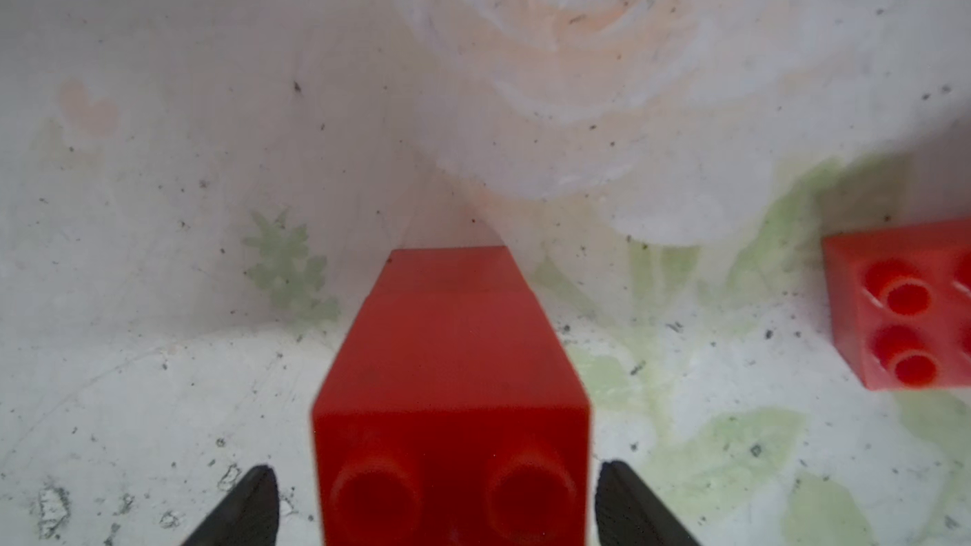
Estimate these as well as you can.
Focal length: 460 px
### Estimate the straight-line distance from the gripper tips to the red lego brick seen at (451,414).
5.5 cm

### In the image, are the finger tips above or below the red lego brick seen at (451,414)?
below

